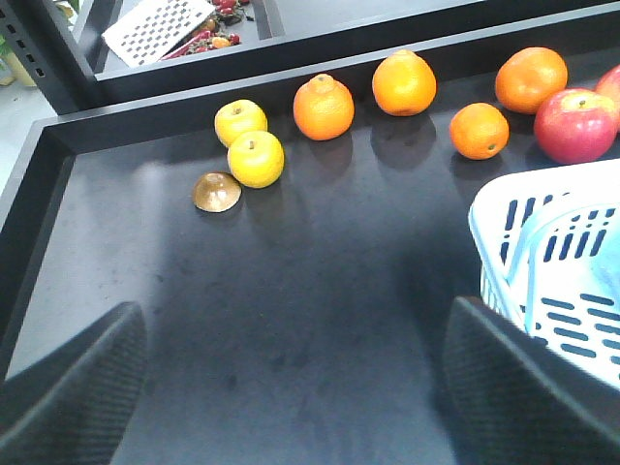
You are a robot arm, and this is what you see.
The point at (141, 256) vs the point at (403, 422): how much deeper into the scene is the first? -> 18.8 cm
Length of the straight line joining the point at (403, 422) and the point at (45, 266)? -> 51.5 cm
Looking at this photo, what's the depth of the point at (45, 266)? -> 67.2 cm
